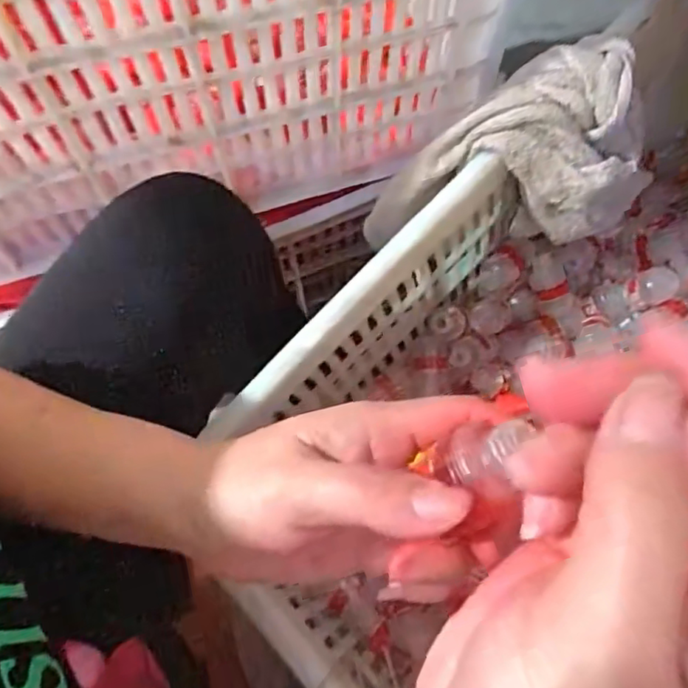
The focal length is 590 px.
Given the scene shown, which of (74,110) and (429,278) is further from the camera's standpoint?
(429,278)

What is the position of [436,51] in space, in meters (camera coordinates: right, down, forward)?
(0.070, -0.221, 0.444)

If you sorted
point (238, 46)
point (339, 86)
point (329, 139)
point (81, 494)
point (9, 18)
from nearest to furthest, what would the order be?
1. point (81, 494)
2. point (9, 18)
3. point (238, 46)
4. point (339, 86)
5. point (329, 139)

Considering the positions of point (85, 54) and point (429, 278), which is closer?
point (85, 54)

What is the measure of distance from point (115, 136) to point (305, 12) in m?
0.165

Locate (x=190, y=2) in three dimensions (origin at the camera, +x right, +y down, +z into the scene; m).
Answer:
(-0.092, -0.204, 0.351)

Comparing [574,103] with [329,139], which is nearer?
[574,103]

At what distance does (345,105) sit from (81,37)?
0.199 metres

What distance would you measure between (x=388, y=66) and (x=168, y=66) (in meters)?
0.164

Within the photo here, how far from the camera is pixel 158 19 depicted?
1.160 ft

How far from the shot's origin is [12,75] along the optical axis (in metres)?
0.351

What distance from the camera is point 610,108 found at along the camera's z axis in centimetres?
40.3

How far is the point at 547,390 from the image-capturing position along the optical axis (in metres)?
0.131

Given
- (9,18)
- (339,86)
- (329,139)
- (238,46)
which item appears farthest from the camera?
(329,139)

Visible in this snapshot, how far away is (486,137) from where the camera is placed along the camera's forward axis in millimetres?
414

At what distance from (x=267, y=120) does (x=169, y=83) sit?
0.083 m

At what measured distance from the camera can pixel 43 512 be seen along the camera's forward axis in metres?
0.229

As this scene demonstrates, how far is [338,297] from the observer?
409mm

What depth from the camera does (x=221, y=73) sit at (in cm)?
40.6

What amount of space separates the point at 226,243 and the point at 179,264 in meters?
0.036

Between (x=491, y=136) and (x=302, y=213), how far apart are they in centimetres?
19.9

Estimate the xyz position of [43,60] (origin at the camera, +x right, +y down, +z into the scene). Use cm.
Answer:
(-18.1, -17.1, 35.3)

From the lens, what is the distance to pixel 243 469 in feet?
0.633
